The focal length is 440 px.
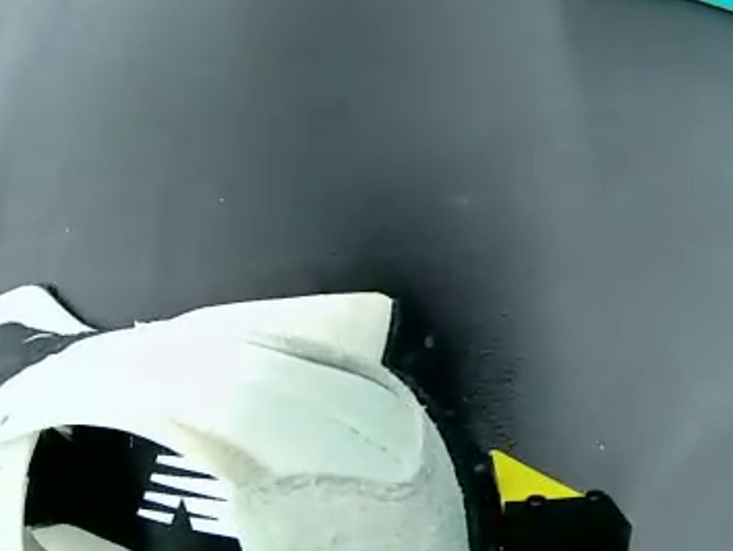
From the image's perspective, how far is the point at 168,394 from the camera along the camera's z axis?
0.078m

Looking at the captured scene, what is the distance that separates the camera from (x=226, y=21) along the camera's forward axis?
14.6cm

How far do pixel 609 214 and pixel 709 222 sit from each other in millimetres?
44

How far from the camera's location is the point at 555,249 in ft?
0.432

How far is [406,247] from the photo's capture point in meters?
0.138

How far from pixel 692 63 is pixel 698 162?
0.147 ft

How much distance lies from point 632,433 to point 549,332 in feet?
0.173

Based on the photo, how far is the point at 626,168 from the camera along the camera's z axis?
128 mm

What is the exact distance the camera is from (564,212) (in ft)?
0.431

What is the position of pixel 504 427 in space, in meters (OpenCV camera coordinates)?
(0.045, 0.051, 0.134)

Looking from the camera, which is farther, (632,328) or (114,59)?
(114,59)

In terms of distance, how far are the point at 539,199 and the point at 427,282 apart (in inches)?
1.80

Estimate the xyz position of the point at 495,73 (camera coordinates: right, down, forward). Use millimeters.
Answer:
(41, -70, 134)

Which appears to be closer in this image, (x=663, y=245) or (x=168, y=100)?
(x=663, y=245)

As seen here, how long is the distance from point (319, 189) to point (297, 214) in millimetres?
11

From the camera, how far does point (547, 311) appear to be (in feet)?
0.434

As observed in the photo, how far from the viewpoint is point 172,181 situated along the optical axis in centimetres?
14.8

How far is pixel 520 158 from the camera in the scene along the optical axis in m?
0.133

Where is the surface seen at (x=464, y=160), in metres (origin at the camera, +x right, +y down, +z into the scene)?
(0.031, -0.038, 0.135)
